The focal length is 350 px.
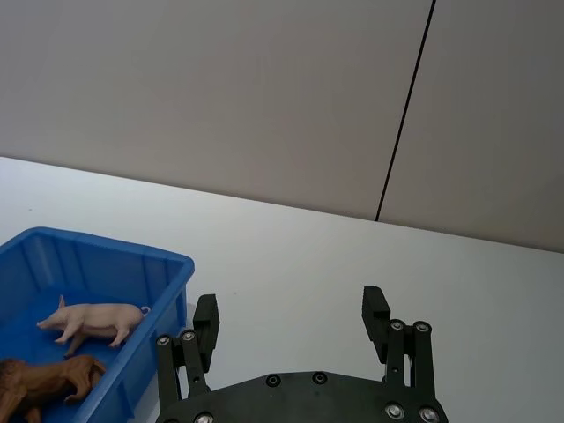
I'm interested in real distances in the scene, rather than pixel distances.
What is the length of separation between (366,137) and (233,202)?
227 millimetres

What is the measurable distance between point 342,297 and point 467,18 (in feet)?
1.170

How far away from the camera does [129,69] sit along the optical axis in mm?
519

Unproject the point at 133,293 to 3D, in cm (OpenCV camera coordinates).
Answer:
(-15.2, 8.4, 35.6)

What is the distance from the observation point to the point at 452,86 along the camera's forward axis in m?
0.438

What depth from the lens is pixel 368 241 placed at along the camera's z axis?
1.625ft

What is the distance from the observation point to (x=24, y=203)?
50.6 cm

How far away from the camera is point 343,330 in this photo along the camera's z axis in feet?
1.199

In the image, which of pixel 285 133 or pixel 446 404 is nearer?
pixel 446 404

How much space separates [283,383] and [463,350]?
0.318 m

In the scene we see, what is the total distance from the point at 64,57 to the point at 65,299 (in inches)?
15.17

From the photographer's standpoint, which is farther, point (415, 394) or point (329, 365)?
point (329, 365)

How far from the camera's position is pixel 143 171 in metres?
0.601

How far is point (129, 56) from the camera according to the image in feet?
1.670

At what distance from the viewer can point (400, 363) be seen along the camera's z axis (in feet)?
0.440

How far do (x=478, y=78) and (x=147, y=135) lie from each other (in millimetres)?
485

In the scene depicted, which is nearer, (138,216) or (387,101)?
(387,101)

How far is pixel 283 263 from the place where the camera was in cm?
44.6

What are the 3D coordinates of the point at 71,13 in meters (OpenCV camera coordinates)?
(-0.302, -0.286, 0.496)

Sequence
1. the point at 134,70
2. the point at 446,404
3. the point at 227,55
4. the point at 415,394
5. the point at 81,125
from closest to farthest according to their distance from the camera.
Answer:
the point at 415,394, the point at 446,404, the point at 227,55, the point at 134,70, the point at 81,125

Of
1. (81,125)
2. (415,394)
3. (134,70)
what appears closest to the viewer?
(415,394)

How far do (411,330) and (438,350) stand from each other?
25.2cm

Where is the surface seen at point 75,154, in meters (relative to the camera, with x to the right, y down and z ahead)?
(-0.366, -0.102, 0.613)
